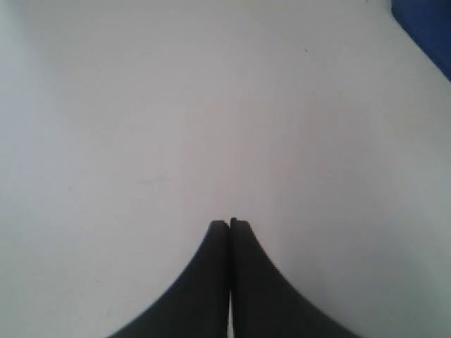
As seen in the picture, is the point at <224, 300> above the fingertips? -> No.
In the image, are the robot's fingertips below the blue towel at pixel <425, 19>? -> Yes.
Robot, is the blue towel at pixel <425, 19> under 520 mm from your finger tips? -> Yes.
